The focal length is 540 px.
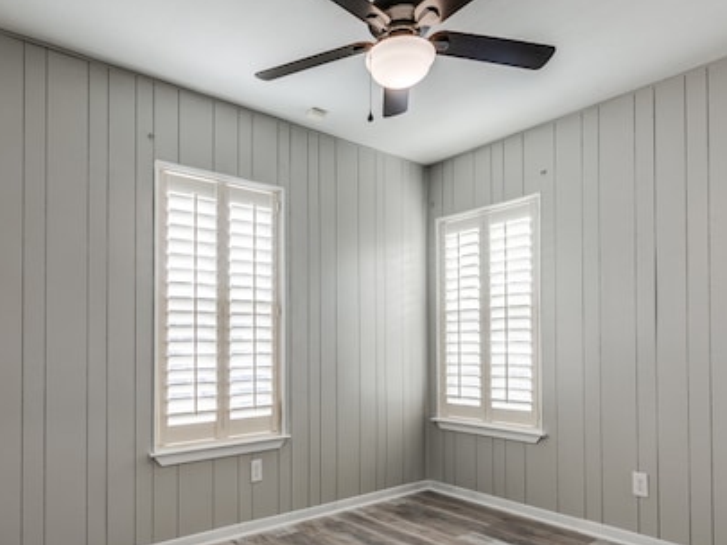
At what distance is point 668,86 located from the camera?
11.3 ft

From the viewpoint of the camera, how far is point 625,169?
3580 mm

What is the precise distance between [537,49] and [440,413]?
9.48 ft

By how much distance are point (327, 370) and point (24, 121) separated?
2.35 m

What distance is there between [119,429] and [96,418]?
0.14 metres

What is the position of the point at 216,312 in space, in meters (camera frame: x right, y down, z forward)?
(-0.91, 0.25, 3.23)

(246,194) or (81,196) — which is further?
(246,194)

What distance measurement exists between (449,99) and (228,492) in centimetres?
278

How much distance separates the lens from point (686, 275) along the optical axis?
326 centimetres

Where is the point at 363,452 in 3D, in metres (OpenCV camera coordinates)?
(-0.01, 1.36, 3.98)

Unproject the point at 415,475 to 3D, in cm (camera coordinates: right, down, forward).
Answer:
(41, 168, 436)

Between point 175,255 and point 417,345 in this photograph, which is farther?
point 417,345

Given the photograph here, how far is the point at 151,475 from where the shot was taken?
9.34 feet

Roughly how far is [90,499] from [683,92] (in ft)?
12.9

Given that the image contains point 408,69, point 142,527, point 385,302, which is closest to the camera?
point 408,69

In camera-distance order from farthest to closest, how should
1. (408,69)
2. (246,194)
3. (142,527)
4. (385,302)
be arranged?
(385,302) → (246,194) → (142,527) → (408,69)

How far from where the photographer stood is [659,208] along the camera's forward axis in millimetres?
3408

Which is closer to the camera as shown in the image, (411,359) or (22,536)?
(22,536)

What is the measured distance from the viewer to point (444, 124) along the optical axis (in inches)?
155

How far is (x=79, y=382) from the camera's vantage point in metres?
2.65

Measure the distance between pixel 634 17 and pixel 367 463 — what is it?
3.11 m

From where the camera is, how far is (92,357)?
8.89ft

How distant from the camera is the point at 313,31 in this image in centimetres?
278
